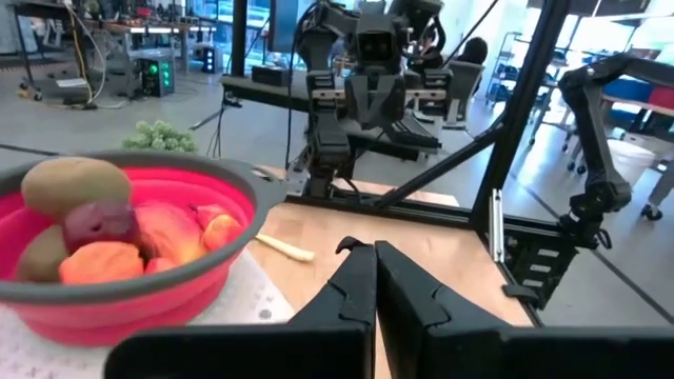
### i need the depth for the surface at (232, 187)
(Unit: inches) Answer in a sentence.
The camera is 12.6 inches from the surface at (232, 187).

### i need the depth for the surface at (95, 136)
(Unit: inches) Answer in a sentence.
The camera is 119.3 inches from the surface at (95, 136).

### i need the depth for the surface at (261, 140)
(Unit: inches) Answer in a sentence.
The camera is 141.5 inches from the surface at (261, 140).

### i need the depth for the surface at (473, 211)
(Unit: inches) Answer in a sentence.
The camera is 29.8 inches from the surface at (473, 211).

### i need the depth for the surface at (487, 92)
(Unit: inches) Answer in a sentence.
The camera is 202.8 inches from the surface at (487, 92).

